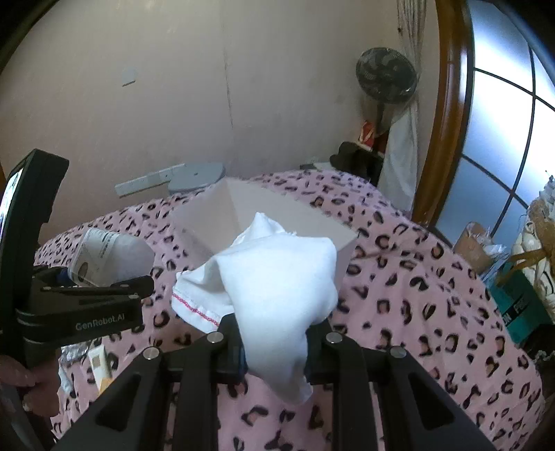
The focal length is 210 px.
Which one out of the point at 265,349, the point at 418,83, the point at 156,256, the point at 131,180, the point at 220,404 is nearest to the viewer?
the point at 265,349

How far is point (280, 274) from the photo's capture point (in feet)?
0.284

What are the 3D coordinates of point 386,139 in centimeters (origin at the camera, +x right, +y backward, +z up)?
(70.7, -109.2, 62.7)

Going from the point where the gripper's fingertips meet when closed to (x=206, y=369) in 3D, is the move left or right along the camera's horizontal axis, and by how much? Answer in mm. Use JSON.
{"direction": "left", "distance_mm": 23}

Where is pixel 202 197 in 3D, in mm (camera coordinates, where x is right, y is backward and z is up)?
(-93, -267, 56)

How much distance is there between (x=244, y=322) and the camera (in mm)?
79

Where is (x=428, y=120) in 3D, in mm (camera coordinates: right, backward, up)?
(860, -804, 663)

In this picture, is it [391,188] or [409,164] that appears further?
[391,188]

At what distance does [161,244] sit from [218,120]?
0.895m

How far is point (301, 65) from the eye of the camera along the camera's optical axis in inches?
35.83

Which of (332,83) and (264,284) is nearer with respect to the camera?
(264,284)

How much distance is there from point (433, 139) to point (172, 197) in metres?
1.308

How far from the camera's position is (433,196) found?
1084 mm

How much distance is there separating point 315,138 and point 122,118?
119.8cm

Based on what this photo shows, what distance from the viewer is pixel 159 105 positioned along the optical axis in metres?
0.871

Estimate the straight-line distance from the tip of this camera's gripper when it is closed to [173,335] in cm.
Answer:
25.4

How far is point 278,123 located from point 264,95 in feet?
0.630

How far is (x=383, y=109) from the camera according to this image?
3.221 ft

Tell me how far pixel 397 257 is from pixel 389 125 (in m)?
1.054

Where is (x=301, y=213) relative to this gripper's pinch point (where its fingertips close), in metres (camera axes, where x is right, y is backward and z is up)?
(0.031, -0.106, 0.066)

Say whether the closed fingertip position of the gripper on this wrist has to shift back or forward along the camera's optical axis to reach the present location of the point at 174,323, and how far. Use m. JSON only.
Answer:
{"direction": "forward", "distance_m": 0.177}

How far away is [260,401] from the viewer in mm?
223

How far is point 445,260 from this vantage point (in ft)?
1.137

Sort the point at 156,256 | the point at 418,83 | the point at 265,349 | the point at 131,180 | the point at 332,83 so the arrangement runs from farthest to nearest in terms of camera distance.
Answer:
1. the point at 131,180
2. the point at 332,83
3. the point at 418,83
4. the point at 156,256
5. the point at 265,349

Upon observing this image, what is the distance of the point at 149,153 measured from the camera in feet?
3.392

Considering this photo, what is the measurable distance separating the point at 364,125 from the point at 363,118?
59 millimetres
